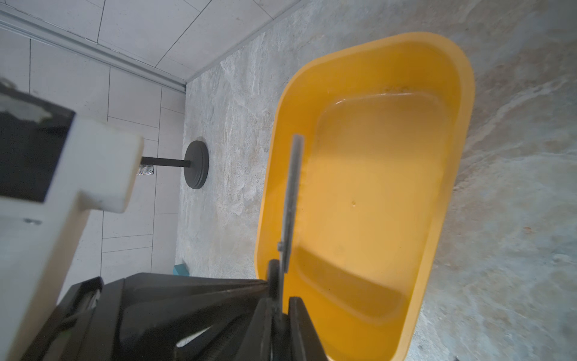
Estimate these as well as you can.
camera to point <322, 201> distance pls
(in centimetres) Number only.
26.2

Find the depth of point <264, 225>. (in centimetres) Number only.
25.4

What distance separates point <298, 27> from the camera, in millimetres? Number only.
301

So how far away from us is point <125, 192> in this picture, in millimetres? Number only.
78

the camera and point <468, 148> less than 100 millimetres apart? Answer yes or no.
no

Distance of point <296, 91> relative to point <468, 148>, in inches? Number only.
6.4

